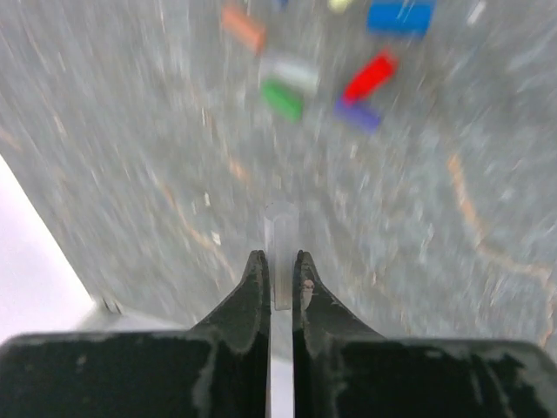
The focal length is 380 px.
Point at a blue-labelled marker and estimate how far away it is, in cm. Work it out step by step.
Pixel: (399, 17)
Opposite edges: (367, 18), (430, 18)
Apparent size = 430 - 367 = 63 px
Real size ≈ 3.2 cm
Depth = focal length * real size / apparent size = 380 * 3.2 / 63 = 19.3 cm
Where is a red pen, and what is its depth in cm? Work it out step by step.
Pixel: (379, 70)
Opposite edges: (346, 102), (392, 56)
Apparent size = sqrt((392 - 346)^2 + (102 - 56)^2) = 65 px
Real size ≈ 3.7 cm
Depth = focal length * real size / apparent size = 380 * 3.7 / 65 = 21.6 cm
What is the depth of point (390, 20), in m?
0.19
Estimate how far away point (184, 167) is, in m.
0.34
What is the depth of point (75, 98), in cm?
35.6
